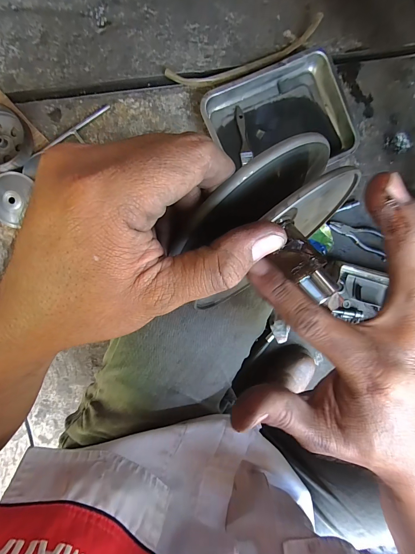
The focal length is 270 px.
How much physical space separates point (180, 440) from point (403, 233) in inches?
10.76

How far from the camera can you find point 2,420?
199 millimetres

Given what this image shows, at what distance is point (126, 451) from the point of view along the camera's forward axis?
261mm

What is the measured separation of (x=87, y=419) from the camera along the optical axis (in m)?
0.34

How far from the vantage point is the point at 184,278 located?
0.12 m

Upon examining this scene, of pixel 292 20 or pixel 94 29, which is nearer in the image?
pixel 94 29

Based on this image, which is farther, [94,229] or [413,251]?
[413,251]

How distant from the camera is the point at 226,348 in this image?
0.949 ft

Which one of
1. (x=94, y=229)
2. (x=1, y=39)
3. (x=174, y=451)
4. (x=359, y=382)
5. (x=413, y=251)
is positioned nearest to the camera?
(x=94, y=229)

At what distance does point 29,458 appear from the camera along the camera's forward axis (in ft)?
0.66

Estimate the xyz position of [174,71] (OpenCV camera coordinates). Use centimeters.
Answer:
(-7.9, -48.6, 64.8)

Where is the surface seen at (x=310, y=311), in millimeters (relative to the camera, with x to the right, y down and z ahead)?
(55, 19, 147)

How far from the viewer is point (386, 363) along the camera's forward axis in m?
0.14

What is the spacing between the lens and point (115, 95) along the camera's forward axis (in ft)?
2.08

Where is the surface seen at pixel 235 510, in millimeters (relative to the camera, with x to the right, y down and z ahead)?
(27, 228, 269)

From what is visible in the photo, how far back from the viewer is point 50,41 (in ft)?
2.07

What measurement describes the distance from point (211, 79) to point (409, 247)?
2.395 ft

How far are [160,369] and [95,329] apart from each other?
0.588 ft

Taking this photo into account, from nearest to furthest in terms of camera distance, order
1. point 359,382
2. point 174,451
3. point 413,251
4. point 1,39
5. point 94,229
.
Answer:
point 94,229, point 413,251, point 359,382, point 174,451, point 1,39

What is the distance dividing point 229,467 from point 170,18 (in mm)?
931

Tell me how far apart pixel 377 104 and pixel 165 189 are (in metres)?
0.94

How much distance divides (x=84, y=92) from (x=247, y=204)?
702mm

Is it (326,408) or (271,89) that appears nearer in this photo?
(326,408)
